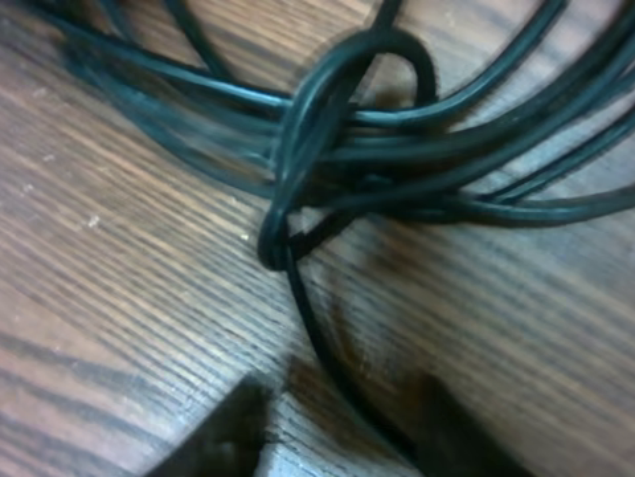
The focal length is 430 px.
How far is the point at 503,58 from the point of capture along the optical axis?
3.76 inches

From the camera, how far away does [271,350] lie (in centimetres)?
10.8

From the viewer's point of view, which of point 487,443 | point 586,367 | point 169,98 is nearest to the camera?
point 487,443

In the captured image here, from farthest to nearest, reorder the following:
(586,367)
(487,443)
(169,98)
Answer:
(169,98) → (586,367) → (487,443)

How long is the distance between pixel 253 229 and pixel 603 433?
9.5cm

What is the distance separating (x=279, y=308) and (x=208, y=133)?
0.048 m

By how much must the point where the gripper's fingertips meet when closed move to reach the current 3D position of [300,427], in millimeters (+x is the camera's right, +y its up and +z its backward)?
(-11, -12, -12)

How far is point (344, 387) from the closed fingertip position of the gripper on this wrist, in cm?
1.0

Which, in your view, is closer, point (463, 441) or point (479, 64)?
point (463, 441)

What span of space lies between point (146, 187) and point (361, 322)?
66mm

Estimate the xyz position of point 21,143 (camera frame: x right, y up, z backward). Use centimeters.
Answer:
(-8.1, 2.6, -12.4)

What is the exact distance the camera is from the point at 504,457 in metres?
0.058

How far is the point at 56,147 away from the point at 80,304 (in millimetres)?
43

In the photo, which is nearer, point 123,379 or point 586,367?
point 586,367

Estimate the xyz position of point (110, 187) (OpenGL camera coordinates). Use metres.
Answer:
(-0.055, 0.014, -0.118)

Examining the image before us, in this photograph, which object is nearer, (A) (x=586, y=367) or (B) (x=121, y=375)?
(A) (x=586, y=367)

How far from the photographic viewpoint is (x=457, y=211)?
9.7cm

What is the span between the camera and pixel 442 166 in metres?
0.098

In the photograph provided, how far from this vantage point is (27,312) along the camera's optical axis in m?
0.124

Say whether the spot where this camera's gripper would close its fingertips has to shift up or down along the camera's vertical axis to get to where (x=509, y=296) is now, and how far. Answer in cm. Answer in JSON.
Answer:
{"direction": "up", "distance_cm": 2.1}

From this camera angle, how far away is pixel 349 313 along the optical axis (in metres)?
0.104

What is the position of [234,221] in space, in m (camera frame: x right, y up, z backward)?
(-0.021, 0.004, -0.110)

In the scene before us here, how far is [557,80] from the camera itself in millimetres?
93

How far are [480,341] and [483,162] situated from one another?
0.136 ft

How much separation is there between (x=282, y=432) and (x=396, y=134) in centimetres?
7.8

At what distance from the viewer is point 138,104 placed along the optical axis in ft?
0.380

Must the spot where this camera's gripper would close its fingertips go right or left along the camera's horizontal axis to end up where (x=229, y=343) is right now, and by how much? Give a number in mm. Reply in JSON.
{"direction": "left", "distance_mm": 29}
